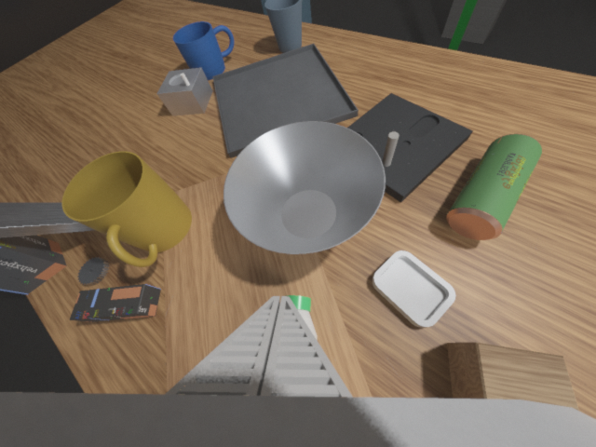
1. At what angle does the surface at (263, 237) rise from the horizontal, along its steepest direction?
58 deg
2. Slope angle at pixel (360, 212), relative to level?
58 deg
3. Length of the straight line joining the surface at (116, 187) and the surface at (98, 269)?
12.0 cm
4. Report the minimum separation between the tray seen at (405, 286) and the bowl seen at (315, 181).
6.2 cm
